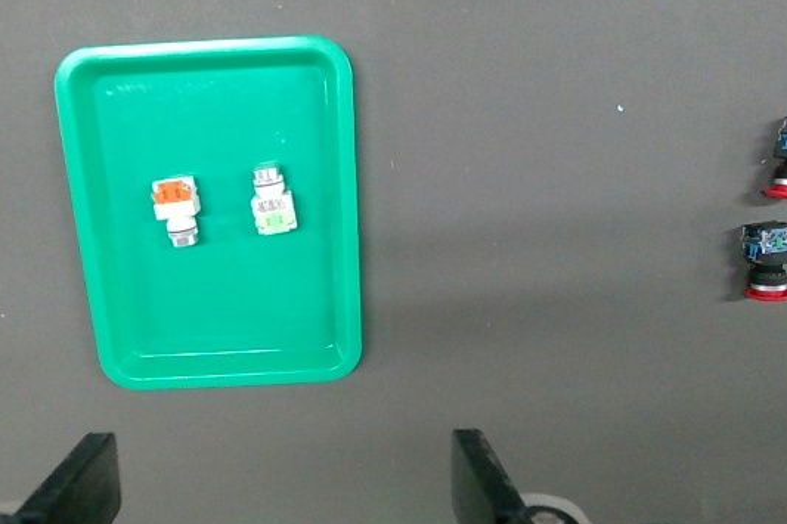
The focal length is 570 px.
the green tray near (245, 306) forward distance from tips along the approach axis (cm): 42.3
the green tray side relative to gripper (left/right): left
